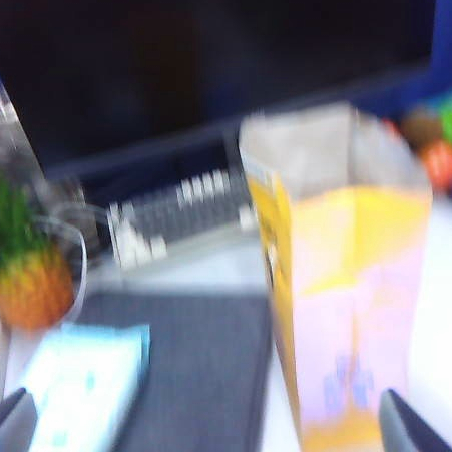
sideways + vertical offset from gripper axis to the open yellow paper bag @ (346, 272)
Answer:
Right 0.077 metres / down 0.117 metres
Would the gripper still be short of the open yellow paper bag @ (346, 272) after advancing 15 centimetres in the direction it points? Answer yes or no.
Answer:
Yes
